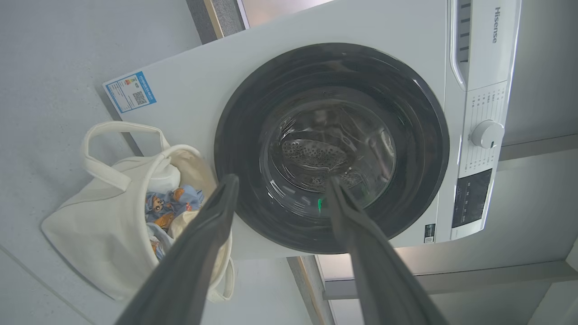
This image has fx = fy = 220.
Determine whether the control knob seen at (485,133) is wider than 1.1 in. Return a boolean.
True
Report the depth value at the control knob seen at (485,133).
About 441 mm
